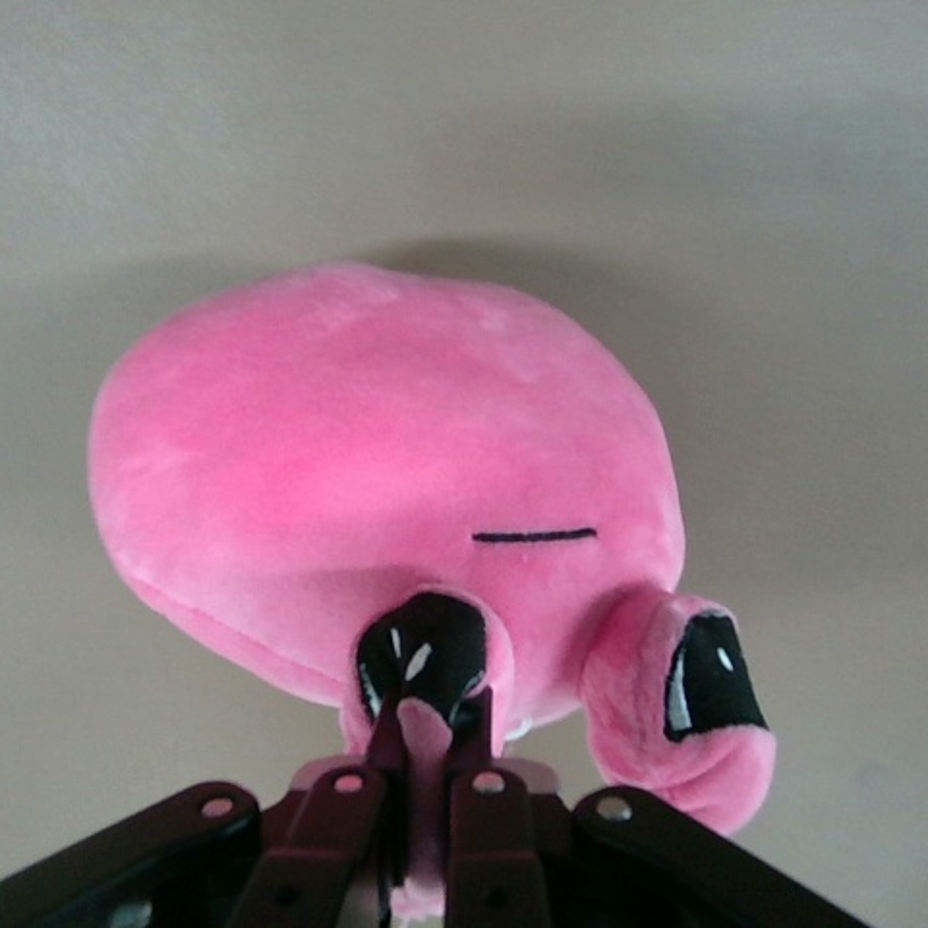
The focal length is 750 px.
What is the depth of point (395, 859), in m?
0.127
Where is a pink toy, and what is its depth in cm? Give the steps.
Position in the image: (389, 484)
Endpoints: (90, 473), (680, 570)
Size in pixels = sqrt((680 - 90)**2 + (570 - 473)**2) = 598 px
Actual size ~ 17.1 cm
Depth = focal length * actual size / size in pixels = 750 * 17.1 / 598 = 21.4 cm
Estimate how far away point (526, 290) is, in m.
0.345
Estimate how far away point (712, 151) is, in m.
0.328
